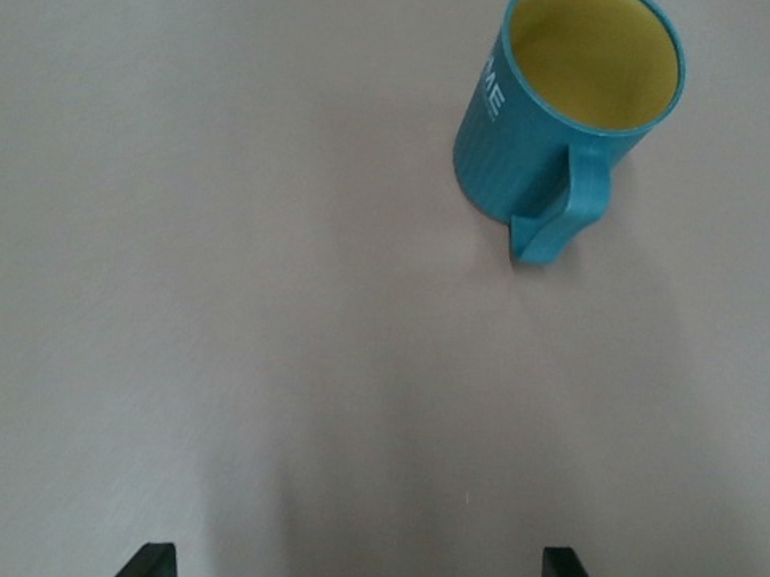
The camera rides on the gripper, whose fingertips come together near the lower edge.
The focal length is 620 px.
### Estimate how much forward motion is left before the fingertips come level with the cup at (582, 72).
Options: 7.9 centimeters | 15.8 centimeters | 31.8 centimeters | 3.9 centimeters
15.8 centimeters

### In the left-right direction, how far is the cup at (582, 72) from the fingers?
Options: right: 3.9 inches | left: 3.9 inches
right: 3.9 inches

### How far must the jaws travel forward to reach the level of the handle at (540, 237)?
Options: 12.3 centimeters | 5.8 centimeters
12.3 centimeters

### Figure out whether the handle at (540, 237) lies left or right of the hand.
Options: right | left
right

